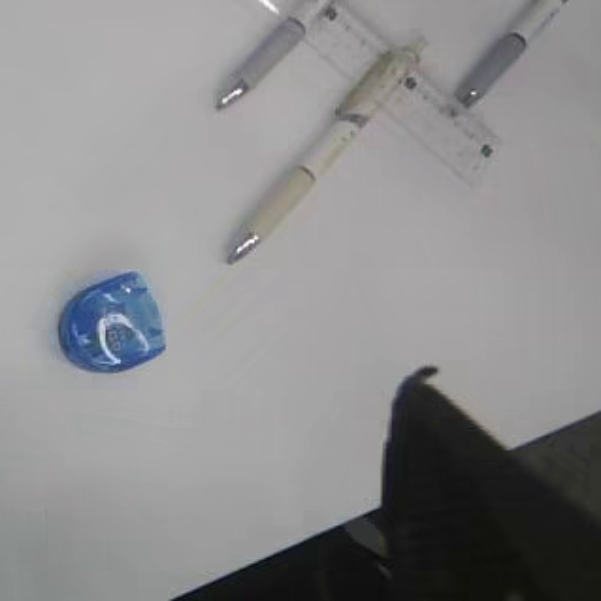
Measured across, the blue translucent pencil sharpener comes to 4 centimetres.
